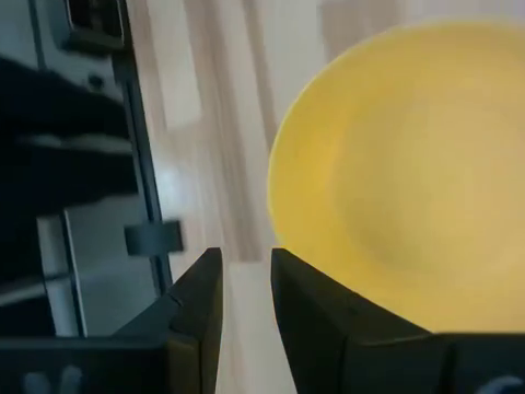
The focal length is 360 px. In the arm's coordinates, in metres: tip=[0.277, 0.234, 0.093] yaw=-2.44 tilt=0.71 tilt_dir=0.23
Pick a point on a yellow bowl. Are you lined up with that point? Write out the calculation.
Yellow bowl: at (416, 159)
Going straight down, the gripper lands at: (350, 224)
Error right in the picture ≈ 0.030 m
Error up in the picture ≈ 0.034 m
Picture right, in the arm's axes = (cos(yaw), sin(yaw)) = (cos(-2.44), sin(-2.44)) = (-0.764, -0.645)
Picture up, in the arm's axes = (-sin(yaw), cos(yaw)) = (0.645, -0.764)
Move = error right · picture right + error up · picture up = 0.030 · (-0.764, -0.645) + 0.034 · (0.645, -0.764) = (-0.001, -0.045) m
New position = tip + move = (0.277, 0.234) + (-0.001, -0.045) = (0.276, 0.189) m
Length of the move = √((-0.001)² + (-0.045)²) = 0.045 m
Lined up (within 0.02 m)? 0.045 ≥ 0.02, so no
